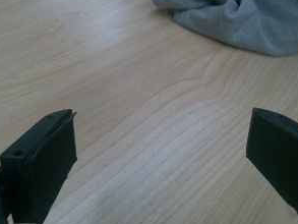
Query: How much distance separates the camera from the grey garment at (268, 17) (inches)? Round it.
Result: 10 in
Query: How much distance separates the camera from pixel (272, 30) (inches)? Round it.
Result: 10 in
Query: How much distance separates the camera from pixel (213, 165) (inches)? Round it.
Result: 7 in
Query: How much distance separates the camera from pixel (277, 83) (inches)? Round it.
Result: 9 in
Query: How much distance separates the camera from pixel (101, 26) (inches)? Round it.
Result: 10 in
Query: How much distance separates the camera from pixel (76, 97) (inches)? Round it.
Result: 8 in
